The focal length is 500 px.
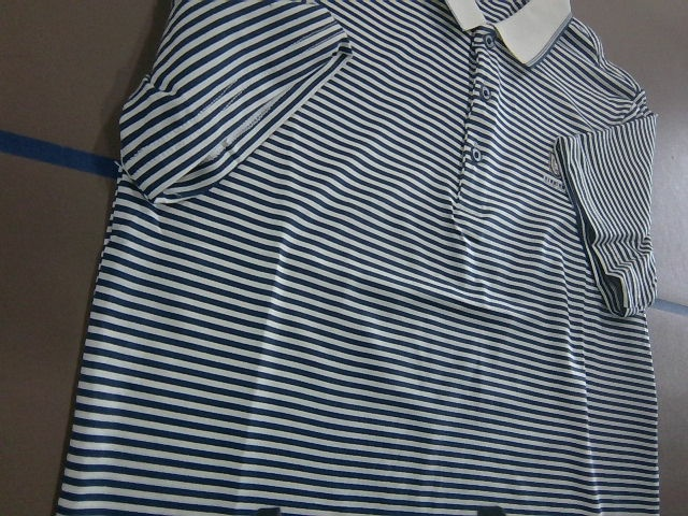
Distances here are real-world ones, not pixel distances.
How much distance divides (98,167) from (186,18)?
0.095 metres

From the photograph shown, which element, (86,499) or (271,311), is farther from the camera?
(271,311)

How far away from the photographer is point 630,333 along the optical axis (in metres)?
0.440

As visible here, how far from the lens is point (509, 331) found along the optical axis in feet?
1.202

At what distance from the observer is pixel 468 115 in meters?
0.374

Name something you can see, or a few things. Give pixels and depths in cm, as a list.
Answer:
- buttons (485, 95): 38.1 cm

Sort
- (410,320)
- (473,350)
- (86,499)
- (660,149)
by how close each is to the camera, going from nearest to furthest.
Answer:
(86,499)
(410,320)
(473,350)
(660,149)

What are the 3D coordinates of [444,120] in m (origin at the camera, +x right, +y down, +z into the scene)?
(0.073, -0.102, 0.365)

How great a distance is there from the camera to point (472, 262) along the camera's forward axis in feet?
1.171

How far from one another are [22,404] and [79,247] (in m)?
0.073

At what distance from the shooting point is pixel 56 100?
239mm

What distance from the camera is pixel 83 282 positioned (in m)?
0.234

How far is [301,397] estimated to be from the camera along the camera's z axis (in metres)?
0.280

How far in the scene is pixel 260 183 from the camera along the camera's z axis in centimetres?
28.4

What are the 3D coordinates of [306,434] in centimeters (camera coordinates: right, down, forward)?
(-2.1, 9.7, 27.9)

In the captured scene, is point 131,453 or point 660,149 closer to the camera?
point 131,453

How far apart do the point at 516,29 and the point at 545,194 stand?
0.138 metres

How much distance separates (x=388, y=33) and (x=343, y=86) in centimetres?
6.1
